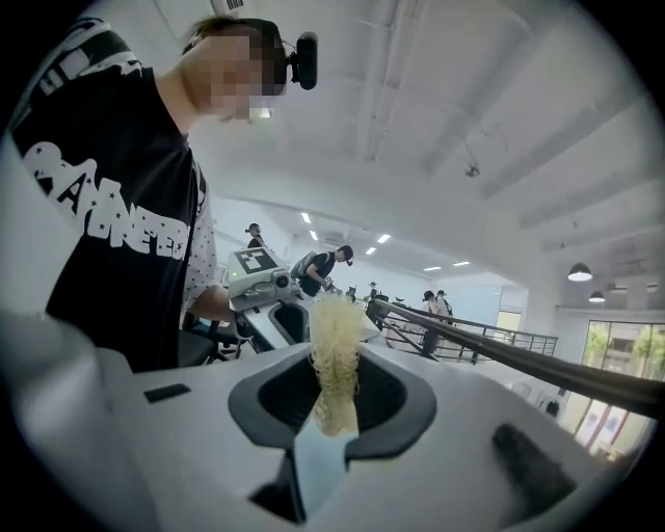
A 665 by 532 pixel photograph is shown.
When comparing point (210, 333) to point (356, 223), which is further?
point (356, 223)

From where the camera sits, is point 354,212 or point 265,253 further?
point 354,212

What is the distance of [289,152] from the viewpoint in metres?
2.734

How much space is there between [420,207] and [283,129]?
9.677 ft

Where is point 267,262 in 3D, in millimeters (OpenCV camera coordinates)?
(-106, -6, 230)

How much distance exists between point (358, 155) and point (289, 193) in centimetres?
149.6

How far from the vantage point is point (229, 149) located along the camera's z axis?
260.0cm

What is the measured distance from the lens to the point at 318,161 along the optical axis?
8.951 ft

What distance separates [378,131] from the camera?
1.963 meters

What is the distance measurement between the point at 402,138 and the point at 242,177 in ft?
10.341

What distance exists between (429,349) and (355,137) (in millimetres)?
3186

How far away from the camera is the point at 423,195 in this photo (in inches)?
106.96

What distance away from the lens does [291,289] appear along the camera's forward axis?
227 mm

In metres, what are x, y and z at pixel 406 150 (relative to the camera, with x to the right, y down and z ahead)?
(1.272, -2.107, 2.326)

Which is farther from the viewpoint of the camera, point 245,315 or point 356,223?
point 356,223

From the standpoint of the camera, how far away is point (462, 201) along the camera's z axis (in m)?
2.708

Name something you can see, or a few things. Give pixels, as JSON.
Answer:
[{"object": "scrubber", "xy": [335, 348]}]

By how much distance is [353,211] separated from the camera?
8.918ft
